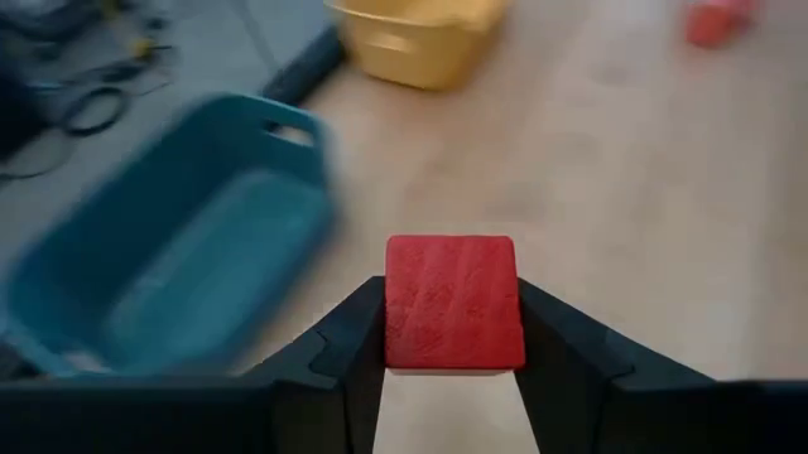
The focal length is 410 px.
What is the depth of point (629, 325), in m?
0.191
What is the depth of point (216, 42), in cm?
196.9
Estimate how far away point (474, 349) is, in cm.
8.4
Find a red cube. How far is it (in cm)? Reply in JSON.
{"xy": [453, 303], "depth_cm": 8.9}
